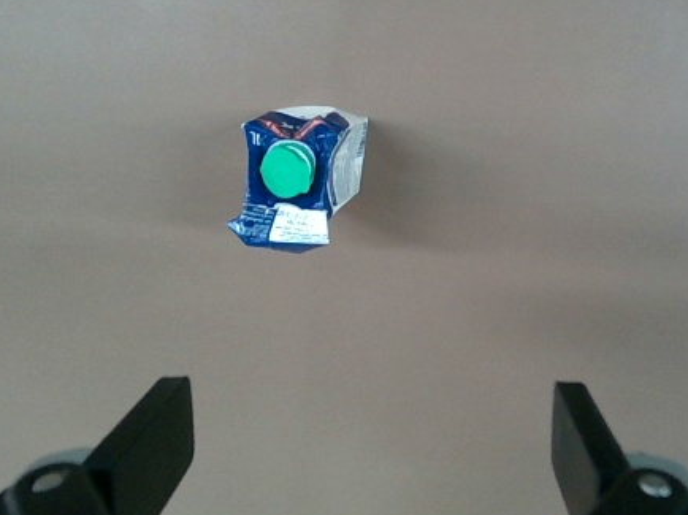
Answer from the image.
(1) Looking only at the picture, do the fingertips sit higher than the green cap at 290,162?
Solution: no
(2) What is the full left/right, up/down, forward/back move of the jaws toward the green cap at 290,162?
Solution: 0.062 meters left, 0.043 meters up, 0.201 meters forward
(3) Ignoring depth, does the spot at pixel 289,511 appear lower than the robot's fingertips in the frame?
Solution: yes
